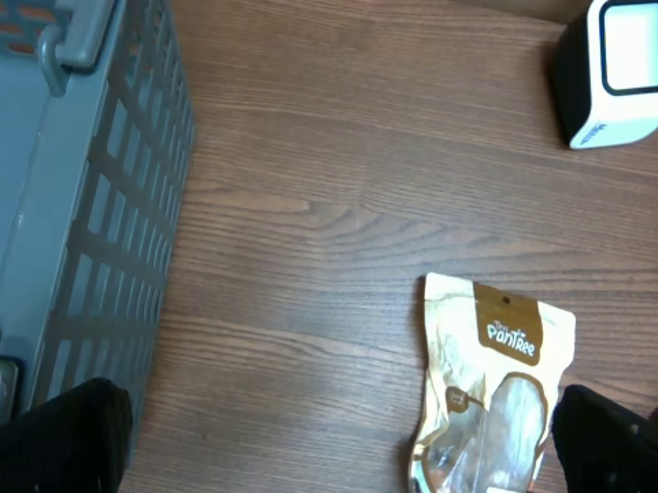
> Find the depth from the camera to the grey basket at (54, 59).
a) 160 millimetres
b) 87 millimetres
a
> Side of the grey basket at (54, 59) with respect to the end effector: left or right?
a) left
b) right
a
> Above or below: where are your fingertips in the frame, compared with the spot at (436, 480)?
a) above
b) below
a
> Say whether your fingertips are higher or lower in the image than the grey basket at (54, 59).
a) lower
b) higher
a
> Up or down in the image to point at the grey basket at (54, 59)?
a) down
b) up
b
